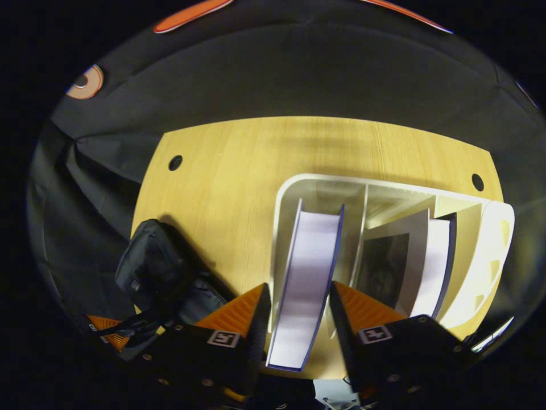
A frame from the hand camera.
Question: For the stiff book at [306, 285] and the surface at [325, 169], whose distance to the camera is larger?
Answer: the surface at [325, 169]

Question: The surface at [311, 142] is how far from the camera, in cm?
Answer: about 38.9 centimeters

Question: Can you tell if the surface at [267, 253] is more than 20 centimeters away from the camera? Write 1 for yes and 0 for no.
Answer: 1

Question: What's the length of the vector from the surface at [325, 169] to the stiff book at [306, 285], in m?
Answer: about 0.299 meters

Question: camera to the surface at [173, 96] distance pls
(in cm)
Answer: about 30.4 centimeters

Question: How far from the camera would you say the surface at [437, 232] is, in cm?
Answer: about 9.3 centimeters

